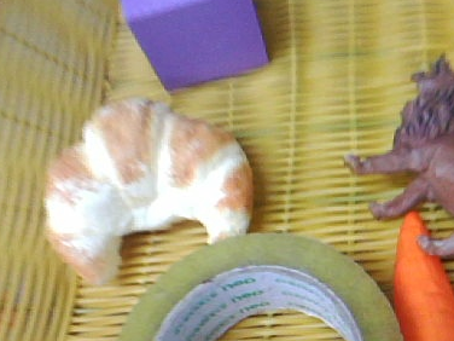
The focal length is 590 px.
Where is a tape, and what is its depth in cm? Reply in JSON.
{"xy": [238, 277], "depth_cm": 24.0}
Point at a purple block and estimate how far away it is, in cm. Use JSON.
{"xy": [196, 28], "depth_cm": 28.9}
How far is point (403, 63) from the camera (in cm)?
32.0
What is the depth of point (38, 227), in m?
0.29
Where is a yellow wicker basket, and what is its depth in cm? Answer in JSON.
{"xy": [51, 50], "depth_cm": 31.3}
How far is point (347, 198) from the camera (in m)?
0.30
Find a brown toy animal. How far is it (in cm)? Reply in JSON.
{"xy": [437, 138], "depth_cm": 26.5}
